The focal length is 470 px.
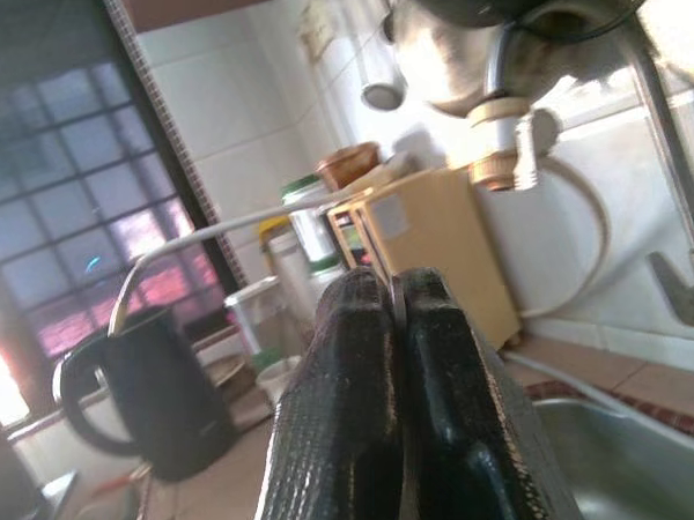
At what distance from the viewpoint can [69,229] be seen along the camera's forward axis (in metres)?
1.125

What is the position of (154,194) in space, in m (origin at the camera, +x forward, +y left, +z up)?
(1.155, 0.475, 0.162)

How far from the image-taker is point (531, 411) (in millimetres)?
63

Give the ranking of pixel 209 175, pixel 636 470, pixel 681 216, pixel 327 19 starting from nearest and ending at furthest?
pixel 681 216
pixel 636 470
pixel 327 19
pixel 209 175

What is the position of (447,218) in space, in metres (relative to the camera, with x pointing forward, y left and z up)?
(0.609, -0.132, 0.055)

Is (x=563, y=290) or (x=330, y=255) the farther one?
(x=330, y=255)

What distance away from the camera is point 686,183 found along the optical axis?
1.171 ft

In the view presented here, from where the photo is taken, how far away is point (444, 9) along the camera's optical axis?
341 mm

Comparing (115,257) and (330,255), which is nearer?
(330,255)

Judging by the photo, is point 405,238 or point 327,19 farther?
point 327,19

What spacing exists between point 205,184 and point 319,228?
0.376 metres

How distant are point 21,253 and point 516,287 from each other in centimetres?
110.3

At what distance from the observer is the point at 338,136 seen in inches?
37.58

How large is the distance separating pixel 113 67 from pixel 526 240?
1.040 meters

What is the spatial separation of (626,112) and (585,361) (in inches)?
11.60

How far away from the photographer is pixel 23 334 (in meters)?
1.107

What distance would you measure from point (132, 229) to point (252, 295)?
448mm

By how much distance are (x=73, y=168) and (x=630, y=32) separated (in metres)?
1.169

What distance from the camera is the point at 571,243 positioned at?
1.736 ft

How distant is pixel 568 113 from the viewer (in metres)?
0.464

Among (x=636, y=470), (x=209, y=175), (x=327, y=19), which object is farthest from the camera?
(x=209, y=175)

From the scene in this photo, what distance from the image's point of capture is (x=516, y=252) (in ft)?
2.060

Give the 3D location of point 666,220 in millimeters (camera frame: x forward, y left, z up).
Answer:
(414, -291, 36)
